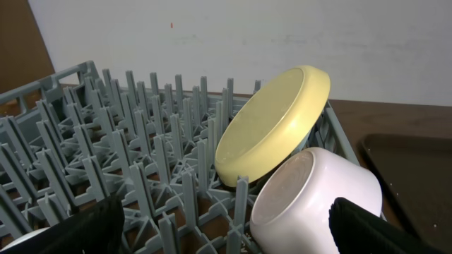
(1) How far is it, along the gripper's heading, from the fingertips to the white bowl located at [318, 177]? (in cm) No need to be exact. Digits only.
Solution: 6
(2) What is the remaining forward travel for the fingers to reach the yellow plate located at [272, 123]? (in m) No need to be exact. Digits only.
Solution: 0.13
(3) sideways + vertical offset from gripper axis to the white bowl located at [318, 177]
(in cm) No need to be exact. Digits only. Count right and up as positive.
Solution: (7, -3)
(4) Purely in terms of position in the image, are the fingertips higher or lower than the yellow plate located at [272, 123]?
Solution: lower
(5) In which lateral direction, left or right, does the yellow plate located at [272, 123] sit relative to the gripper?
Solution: right
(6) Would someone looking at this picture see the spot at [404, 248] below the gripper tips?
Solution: yes
